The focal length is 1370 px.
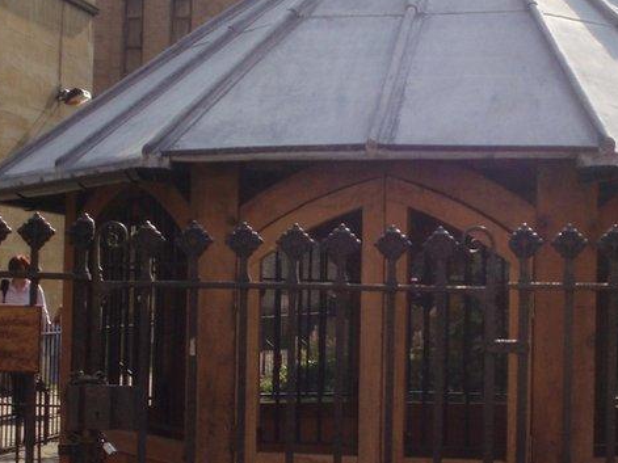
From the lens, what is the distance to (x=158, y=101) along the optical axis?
7990 mm

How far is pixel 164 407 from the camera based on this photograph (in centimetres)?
799

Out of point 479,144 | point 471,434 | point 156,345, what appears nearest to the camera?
point 479,144

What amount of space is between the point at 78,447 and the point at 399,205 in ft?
7.16

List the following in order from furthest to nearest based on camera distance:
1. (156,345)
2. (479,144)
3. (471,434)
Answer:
1. (471,434)
2. (156,345)
3. (479,144)

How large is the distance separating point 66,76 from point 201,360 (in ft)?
46.0

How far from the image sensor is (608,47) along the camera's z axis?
789 cm

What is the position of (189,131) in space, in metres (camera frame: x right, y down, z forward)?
(-0.61, -0.51, 7.03)

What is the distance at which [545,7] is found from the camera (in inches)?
315

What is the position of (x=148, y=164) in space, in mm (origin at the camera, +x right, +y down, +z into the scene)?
(-788, -331, 6810)

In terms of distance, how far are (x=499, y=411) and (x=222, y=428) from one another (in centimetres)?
268

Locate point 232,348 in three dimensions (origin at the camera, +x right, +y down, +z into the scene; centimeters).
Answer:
(-38, 59, 699)

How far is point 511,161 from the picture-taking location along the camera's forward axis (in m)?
6.79

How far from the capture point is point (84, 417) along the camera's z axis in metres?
5.38

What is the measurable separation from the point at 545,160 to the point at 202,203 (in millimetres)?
1759

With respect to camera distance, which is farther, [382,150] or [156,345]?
[156,345]

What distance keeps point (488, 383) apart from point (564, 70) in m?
2.49

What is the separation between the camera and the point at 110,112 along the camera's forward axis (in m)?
8.48

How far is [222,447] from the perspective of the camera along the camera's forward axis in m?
6.95

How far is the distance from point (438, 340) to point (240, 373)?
84cm

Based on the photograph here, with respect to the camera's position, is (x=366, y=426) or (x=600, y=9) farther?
(x=600, y=9)

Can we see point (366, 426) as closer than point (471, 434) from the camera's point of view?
Yes

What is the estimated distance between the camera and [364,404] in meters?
6.81
